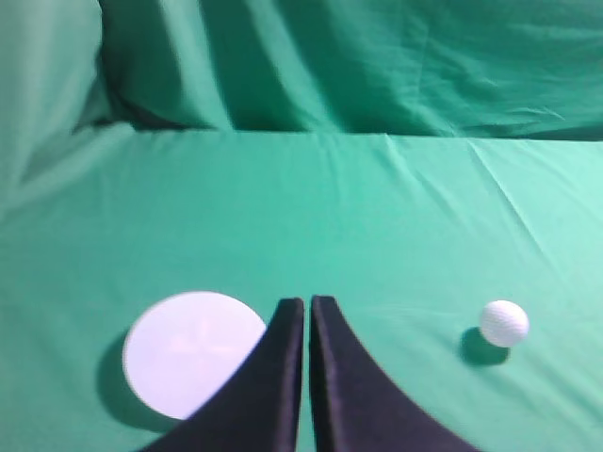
For a student exercise: find the displacement, in the gripper frame, from the fingertips to the plate at x=189, y=350.
Options: 0.095m to the left, 0.172m up, 0.213m forward | 0.095m to the right, 0.172m up, 0.213m forward | 0.095m to the right, 0.172m down, 0.213m forward | 0.095m to the left, 0.172m down, 0.213m forward
0.095m to the left, 0.172m down, 0.213m forward
